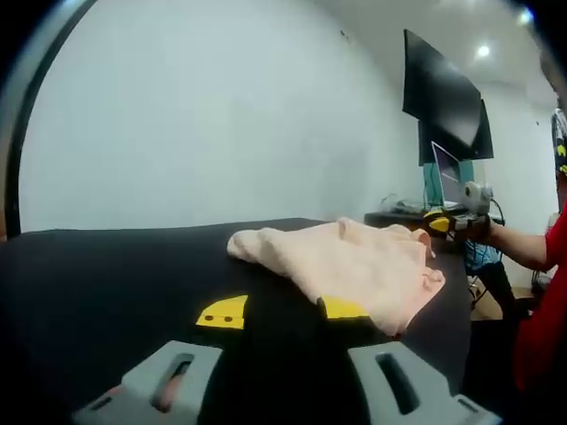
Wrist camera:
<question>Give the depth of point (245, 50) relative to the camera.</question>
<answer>roughly 59.7 cm</answer>
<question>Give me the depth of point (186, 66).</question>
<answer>roughly 48.2 cm</answer>
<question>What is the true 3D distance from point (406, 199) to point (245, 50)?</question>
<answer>roughly 173.4 cm</answer>
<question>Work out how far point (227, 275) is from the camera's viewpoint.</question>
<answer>roughly 23.2 cm</answer>
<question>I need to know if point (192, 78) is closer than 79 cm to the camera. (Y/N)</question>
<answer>Y</answer>
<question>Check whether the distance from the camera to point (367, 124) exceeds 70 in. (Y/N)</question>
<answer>N</answer>
